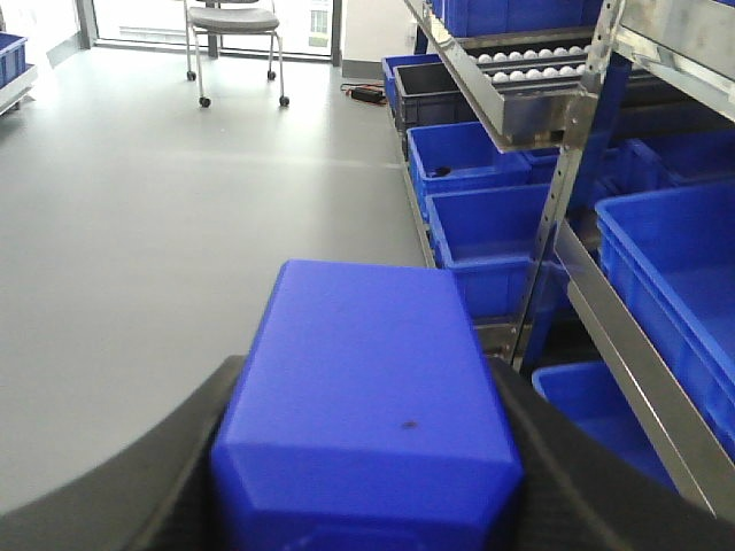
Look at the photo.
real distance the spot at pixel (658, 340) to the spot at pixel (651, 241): 20.1cm
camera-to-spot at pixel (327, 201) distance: 230.4cm
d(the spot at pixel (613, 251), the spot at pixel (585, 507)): 86.3cm
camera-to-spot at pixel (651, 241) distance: 90.0cm
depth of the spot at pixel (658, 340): 76.5cm
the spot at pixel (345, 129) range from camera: 298.8cm
